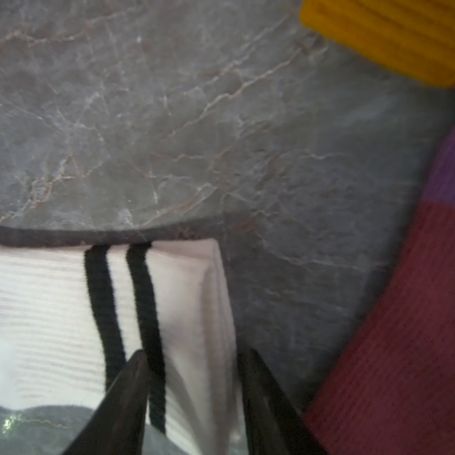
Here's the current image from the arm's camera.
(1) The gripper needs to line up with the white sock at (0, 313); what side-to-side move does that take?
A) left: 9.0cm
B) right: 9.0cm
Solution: A
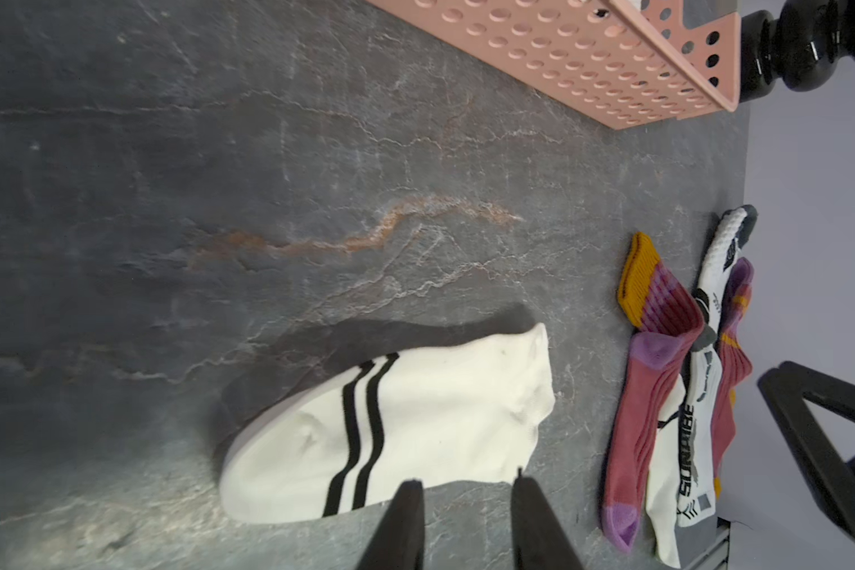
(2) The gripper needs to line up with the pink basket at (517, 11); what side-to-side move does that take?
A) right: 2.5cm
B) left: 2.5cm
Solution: A
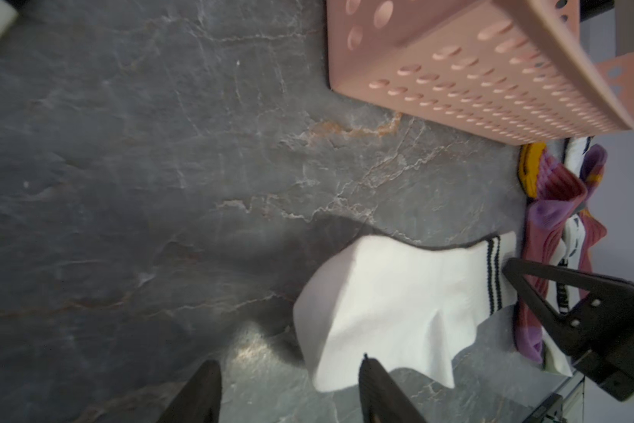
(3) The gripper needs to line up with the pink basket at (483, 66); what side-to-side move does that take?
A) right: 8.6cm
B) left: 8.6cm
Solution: A
